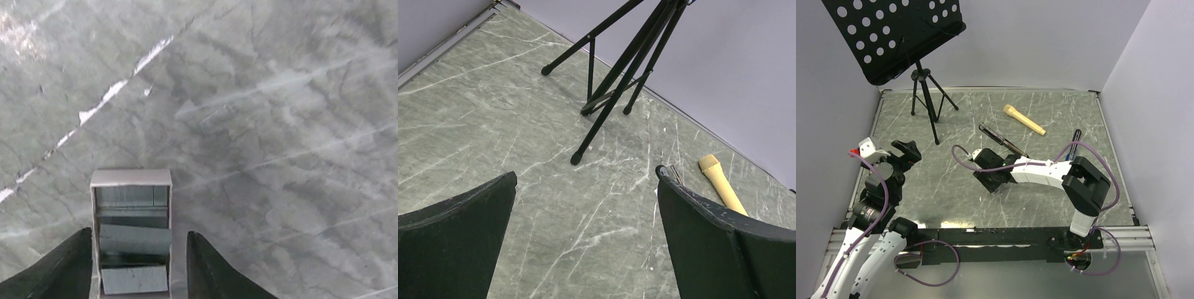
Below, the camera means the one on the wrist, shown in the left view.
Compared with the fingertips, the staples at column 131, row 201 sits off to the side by 0.003 m to the left.
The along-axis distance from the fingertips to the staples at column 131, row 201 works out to 0.016 m.
